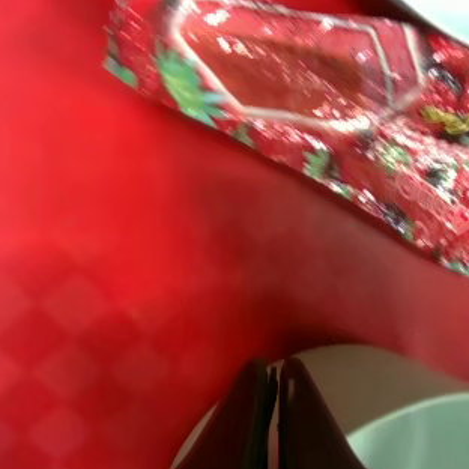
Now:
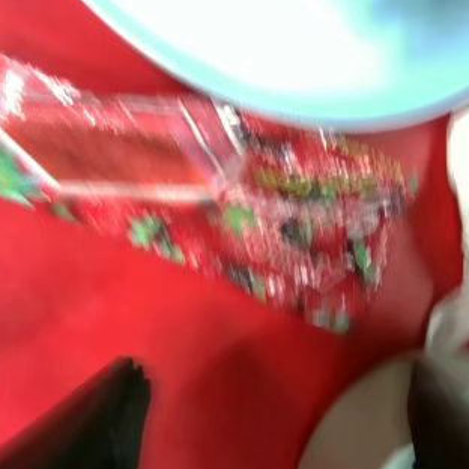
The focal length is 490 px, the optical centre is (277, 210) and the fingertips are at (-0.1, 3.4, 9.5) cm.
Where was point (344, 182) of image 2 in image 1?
out of view
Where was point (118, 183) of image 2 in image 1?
[295, 109]
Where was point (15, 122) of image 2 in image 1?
[198, 31]
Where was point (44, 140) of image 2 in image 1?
[225, 55]
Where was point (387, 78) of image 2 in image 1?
out of view
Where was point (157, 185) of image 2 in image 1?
[330, 114]
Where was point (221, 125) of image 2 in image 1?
[409, 52]
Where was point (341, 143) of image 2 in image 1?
out of view
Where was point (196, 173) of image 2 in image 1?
[366, 104]
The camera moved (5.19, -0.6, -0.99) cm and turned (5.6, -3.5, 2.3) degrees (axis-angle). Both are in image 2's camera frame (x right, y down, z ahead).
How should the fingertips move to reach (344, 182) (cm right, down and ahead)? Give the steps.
Same point in image 1: out of view, so can't triangulate
Estimated depth ≈ 15.0 cm
Right of the camera = (x - centre x) * depth / focal length = (344 - 277) * 15.0 / 490 = 2.1 cm
Down from the camera = (y - centre y) * depth / focal length = (182 - 210) * 15.0 / 490 = -0.9 cm
Offset = (right, down, depth) - fingertips = (2.1, -0.9, 15.0) - (-0.1, 3.4, 9.5) = (2.2, -4.3, 5.5) cm
If I closed now, would that point be between the fingertips? no
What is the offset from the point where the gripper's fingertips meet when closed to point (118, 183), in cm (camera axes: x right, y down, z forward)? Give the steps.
Same point in image 1: (295, 109)
Lens distortion: small
Corrected for the turn = (295, 109) rotated by (-5.6, 3.5, -2.3) degrees = (322, 157)
Parallax in x = 322 - 118 = 204 px
Pixels from centre = 322 - 277 = 45 px
Depth = (focal length * move right - pixels from centre * move ahead) / parallax = (490 * 5.19 - 45 * (-0.99)) / 204 = (2543.1 - (-44.55)) / 204 = 2587.65 / 204 = 12.7 cm
Right of the camera = (x - centre x) * depth / focal length = (118 - 277) * 12.7 / 490 = -4.1 cm
Down from the camera = (y - centre y) * depth / focal length = (183 - 210) * 12.7 / 490 = -0.7 cm
Offset = (right, down, depth) - fingertips = (-4.1, -0.7, 12.7) - (-0.1, 3.4, 9.5) = (-4.0, -4.1, 3.2) cm
If I closed now, would that point be between the fingertips? no
